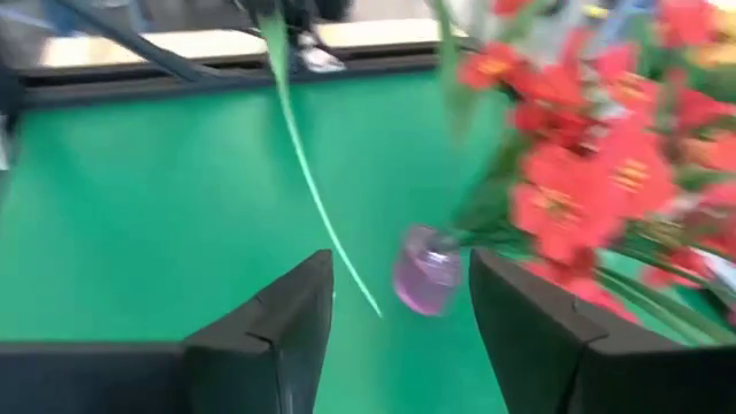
I want to touch the pink ribbed vase at pixel (426, 273). How should I move, in my own frame? I need it in cm. -> Right 4.2 cm, down 11.7 cm, forward 19.3 cm
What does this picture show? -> A robot gripper is over a green surface with a small pinkish-purple vase, a bunch of red flowers and a thin green stem.
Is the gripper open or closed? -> Open
What's the horizontal offset of the thin green stem at pixel (308, 173) from the tool tip in this view? I need it in cm. -> Left 8.5 cm
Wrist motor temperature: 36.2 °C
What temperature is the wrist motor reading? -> 36.2 °C
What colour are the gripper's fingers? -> Black
